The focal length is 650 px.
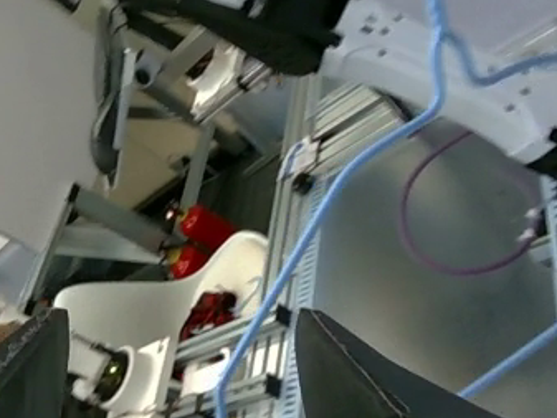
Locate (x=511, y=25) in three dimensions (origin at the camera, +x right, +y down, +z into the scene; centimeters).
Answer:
(29.2, -23.2, 86.9)

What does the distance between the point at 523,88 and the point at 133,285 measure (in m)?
1.462

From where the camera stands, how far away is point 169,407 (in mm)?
1013

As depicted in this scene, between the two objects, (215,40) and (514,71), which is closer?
(514,71)

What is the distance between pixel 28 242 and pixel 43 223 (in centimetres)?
8.7

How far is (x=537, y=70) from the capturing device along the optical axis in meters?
0.556

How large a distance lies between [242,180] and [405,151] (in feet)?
7.012

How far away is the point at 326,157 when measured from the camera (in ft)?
3.580

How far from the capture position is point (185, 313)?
186.8 centimetres

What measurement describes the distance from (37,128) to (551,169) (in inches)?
80.23

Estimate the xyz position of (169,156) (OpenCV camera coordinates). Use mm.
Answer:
(-567, -272, 3304)

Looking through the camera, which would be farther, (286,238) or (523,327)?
(286,238)

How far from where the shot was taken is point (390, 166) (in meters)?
0.948

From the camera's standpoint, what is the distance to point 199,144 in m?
2.987

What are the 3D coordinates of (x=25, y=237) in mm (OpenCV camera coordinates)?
(-879, 98, 2155)

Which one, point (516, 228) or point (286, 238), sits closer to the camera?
point (516, 228)

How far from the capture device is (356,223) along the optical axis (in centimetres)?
93.9

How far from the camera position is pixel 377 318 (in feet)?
2.658

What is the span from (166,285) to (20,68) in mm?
1025

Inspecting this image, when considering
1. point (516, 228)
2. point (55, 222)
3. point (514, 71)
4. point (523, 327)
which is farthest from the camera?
point (55, 222)

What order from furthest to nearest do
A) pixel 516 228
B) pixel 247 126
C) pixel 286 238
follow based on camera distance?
pixel 247 126 → pixel 286 238 → pixel 516 228

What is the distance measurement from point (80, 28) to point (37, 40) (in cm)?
19.1

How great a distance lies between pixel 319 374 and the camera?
0.326 ft
